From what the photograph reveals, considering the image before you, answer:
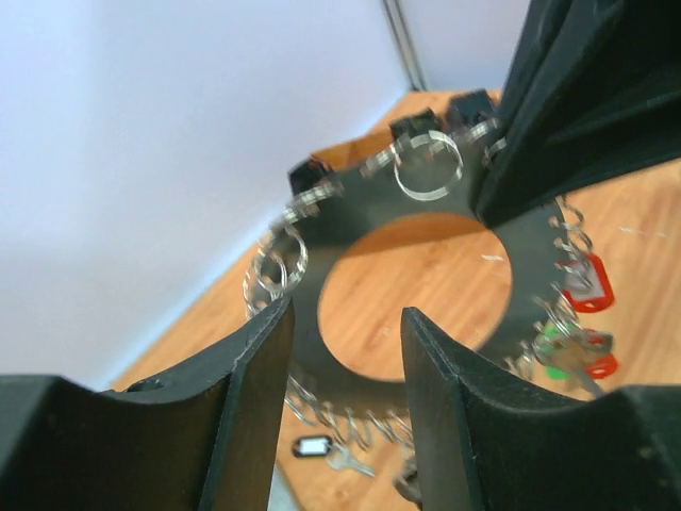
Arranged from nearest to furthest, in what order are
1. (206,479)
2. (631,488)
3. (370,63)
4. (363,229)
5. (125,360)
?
1. (631,488)
2. (206,479)
3. (363,229)
4. (125,360)
5. (370,63)

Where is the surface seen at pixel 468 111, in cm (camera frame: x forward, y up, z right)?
(60.7, 21.7, 17.8)

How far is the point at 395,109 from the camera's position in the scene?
899 mm

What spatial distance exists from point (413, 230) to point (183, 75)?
418 mm

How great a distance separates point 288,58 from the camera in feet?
2.400

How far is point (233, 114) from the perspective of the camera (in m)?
0.692

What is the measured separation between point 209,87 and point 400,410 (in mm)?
622

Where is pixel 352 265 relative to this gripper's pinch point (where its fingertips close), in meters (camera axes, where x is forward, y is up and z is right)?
(0.449, 0.009, 0.009)

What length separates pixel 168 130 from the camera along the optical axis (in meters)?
0.629

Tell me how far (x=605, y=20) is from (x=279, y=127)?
2.293 feet

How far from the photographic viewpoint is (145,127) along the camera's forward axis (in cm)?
60.6

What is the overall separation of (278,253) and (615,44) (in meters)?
0.120

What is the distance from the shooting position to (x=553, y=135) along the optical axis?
0.134m

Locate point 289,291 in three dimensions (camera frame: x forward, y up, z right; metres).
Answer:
(0.157, -0.012, -0.021)

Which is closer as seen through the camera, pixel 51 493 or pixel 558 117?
pixel 51 493

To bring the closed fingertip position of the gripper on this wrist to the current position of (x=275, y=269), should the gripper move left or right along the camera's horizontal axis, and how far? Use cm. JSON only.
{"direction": "left", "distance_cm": 2.5}

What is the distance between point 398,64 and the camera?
0.910 metres

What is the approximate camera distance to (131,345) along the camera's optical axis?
26.44 inches

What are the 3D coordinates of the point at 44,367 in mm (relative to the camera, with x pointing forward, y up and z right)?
(597, -158, -441)

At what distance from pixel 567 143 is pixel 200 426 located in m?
0.137

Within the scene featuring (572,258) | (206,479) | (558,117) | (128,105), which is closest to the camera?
(206,479)

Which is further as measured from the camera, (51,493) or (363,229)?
(363,229)

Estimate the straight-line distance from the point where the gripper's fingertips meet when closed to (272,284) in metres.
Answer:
0.028

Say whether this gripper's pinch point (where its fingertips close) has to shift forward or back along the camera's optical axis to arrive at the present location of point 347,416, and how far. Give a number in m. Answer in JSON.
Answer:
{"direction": "forward", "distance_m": 0.040}

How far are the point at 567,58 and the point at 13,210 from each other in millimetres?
643

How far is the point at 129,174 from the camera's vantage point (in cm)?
60.8

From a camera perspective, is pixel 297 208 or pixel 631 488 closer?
pixel 631 488
